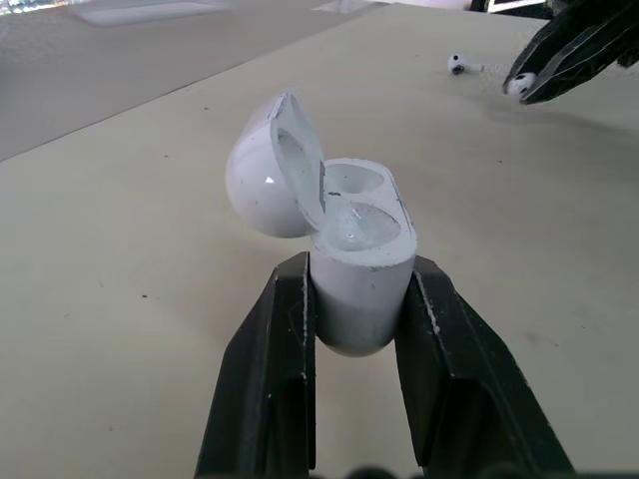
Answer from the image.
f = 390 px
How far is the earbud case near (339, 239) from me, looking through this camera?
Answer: 2.8 inches
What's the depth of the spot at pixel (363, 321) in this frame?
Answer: 2.9 inches
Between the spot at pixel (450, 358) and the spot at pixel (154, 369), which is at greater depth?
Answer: The spot at pixel (154, 369)
